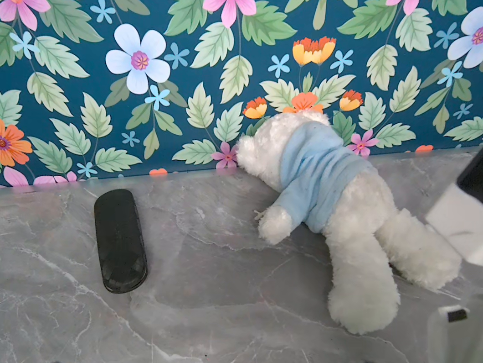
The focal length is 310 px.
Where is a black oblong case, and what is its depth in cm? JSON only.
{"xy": [121, 246], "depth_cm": 40.5}
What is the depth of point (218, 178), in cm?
52.8
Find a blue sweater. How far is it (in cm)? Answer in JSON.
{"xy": [324, 194], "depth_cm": 37.7}
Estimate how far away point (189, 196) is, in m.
0.503
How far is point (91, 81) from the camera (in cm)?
43.6
